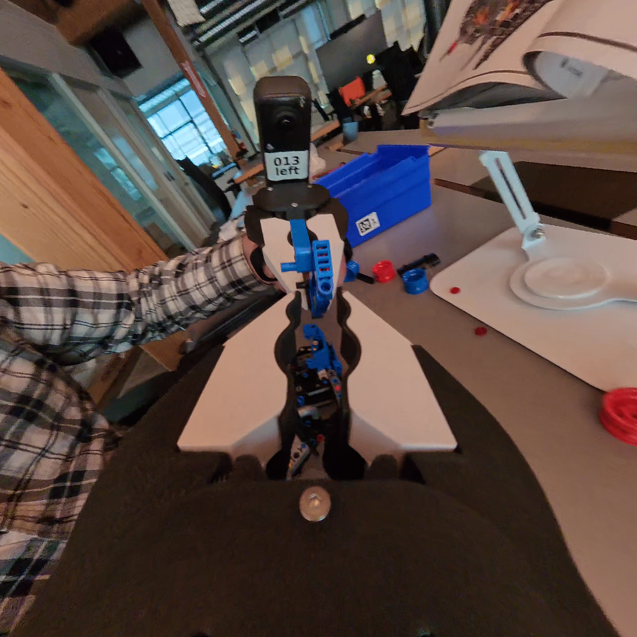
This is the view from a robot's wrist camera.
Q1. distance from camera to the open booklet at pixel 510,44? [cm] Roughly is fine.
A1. Roughly 16 cm

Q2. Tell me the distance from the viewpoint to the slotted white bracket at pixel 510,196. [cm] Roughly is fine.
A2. Roughly 28 cm

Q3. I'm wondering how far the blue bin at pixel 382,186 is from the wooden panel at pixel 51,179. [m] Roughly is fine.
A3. Roughly 0.66 m

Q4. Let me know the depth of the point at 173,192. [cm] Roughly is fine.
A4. Roughly 458 cm

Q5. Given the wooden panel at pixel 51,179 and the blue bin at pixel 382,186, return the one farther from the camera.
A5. The wooden panel

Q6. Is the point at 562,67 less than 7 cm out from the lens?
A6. No

